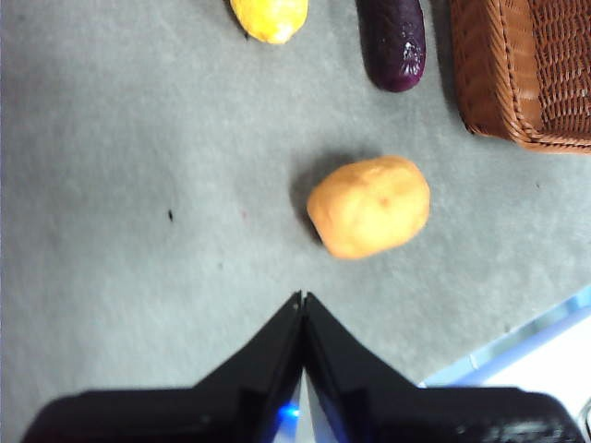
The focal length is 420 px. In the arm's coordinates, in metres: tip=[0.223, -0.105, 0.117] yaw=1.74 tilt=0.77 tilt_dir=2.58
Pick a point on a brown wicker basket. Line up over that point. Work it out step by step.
Brown wicker basket: at (522, 51)
Going straight down, the gripper lands at: (190, 306)
Offset right in the image ≈ 0.333 m
Offset up in the image ≈ 0.257 m
Image right, in the arm's axes = (cos(yaw), sin(yaw)) = (cos(1.74), sin(1.74)) = (-0.168, 0.986)
Image up, in the arm's axes = (-sin(yaw), cos(yaw)) = (-0.986, -0.168)
Move = offset right × image right + offset up × image up = 0.333 × (-0.168, 0.986) + 0.257 × (-0.986, -0.168) = (-0.309, 0.285) m
Target = tip + move = (0.223, -0.105) + (-0.309, 0.285) = (-0.086, 0.180) m
Length of the move = √((-0.309)² + 0.285²) = 0.420 m
Lined up before moving (within 0.02 m)? 0.420 ≥ 0.02, so no
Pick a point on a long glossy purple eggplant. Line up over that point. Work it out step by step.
Long glossy purple eggplant: at (391, 23)
Going straight down, the gripper lands at: (190, 306)
Offset right in the image ≈ 0.125 m
Offset up in the image ≈ 0.196 m
Image right, in the arm's axes = (cos(yaw), sin(yaw)) = (cos(1.74), sin(1.74)) = (-0.168, 0.986)
Image up, in the arm's axes = (-sin(yaw), cos(yaw)) = (-0.986, -0.168)
Move = offset right × image right + offset up × image up = 0.125 × (-0.168, 0.986) + 0.196 × (-0.986, -0.168) = (-0.214, 0.090) m
Target = tip + move = (0.223, -0.105) + (-0.214, 0.090) = (0.009, -0.015) m
Length of the move = √((-0.214)² + 0.090²) = 0.232 m
Lined up before moving (within 0.02 m)? 0.232 ≥ 0.02, so no
